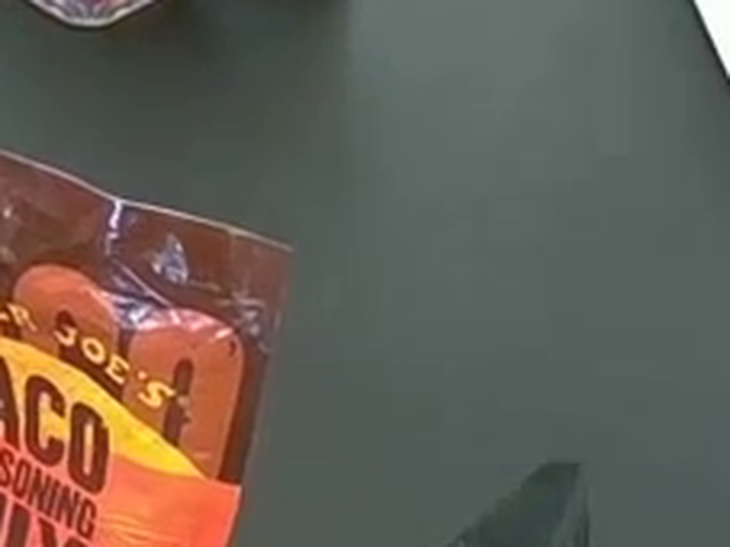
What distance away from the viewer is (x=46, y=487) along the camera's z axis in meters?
0.192

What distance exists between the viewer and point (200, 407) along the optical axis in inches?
6.59

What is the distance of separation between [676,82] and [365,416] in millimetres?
207

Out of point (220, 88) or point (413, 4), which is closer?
point (220, 88)

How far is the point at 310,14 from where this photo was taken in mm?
401

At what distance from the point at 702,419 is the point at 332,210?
0.130 meters

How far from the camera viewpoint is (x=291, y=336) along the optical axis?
30.0 centimetres

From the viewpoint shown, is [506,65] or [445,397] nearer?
[445,397]

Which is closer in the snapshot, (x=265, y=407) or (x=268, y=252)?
(x=268, y=252)

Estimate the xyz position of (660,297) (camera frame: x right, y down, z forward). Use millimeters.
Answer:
(95, 7, 324)

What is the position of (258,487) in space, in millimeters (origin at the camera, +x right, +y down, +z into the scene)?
(-25, 53, 267)

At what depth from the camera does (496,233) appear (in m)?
0.336

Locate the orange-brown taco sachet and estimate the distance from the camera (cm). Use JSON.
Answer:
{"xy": [20, 439], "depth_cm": 19.2}

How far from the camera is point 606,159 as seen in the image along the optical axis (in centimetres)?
36.6

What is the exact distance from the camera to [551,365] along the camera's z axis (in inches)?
11.86

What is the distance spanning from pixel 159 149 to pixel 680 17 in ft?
0.744

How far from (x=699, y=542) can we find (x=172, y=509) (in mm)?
149

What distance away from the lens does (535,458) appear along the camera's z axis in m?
0.278
